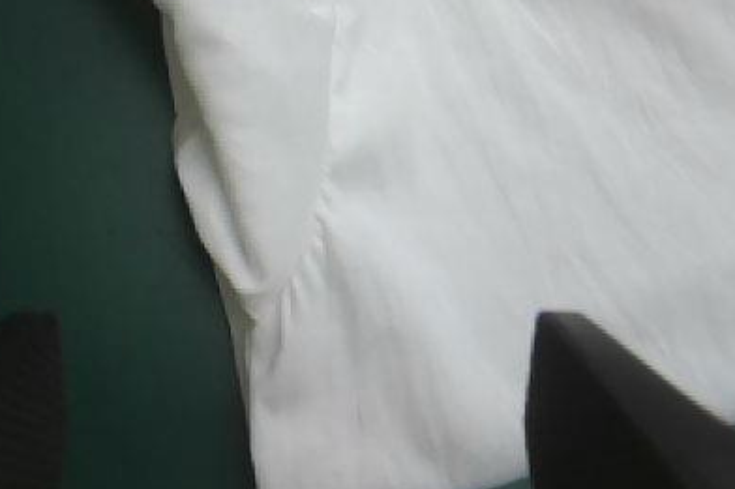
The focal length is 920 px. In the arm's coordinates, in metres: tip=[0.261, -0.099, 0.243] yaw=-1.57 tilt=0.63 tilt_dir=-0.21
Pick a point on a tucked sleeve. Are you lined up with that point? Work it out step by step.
Tucked sleeve: pixel (246, 87)
Where the gripper would land, going straight down: (218, 375)
Offset right in the image ~ 0.007 m
Offset up in the image ~ 0.088 m
Image right, in the arm's axes = (cos(yaw), sin(yaw)) = (cos(-1.57), sin(-1.57)) = (0.001, -1.000)
Image up, in the arm's axes = (-sin(yaw), cos(yaw)) = (1.000, 0.001)
Move = offset right * image right + offset up * image up = 0.007 * (0.001, -1.000) + 0.088 * (1.000, 0.001) = (0.088, -0.007) m
New position = tip + move = (0.261, -0.099) + (0.088, -0.007) = (0.349, -0.106) m
Length of the move = sqrt(0.088**2 + (-0.007)**2) = 0.088 m
Lined up (within 0.02 m)? 0.088 >= 0.02, so no
